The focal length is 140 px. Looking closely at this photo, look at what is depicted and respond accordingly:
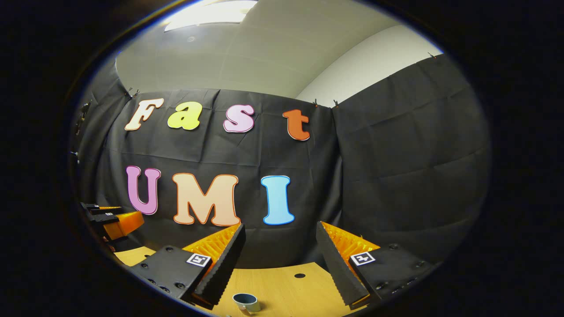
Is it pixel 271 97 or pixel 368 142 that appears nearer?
pixel 368 142

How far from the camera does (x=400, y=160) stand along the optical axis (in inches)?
21.65

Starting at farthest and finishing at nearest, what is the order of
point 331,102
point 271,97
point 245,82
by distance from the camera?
point 245,82, point 331,102, point 271,97

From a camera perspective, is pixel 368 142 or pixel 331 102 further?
pixel 331 102

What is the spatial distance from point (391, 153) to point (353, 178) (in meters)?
0.31

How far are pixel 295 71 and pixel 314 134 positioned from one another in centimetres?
184.5

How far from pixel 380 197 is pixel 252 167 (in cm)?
74.4

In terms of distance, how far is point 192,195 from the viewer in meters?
0.58

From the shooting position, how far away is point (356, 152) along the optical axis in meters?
0.85

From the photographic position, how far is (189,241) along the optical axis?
506mm

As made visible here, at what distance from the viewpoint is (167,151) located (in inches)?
23.47

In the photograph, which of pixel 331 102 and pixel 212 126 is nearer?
pixel 212 126

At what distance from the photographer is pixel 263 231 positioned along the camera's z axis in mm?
639

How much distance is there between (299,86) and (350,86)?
4.594 feet

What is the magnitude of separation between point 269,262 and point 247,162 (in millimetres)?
660

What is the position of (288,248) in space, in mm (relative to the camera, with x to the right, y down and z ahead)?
(31, 547, 645)

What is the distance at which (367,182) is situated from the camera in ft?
2.36

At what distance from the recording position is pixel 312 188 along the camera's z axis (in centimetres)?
81.0

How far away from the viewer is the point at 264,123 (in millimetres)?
901

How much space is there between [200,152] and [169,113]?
416 millimetres

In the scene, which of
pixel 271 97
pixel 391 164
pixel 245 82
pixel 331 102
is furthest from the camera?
pixel 245 82

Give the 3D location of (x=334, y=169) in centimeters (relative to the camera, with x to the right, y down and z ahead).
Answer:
(35.3, 5.9, 91.6)

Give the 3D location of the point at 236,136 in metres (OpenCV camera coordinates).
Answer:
(-0.278, -0.173, 0.797)
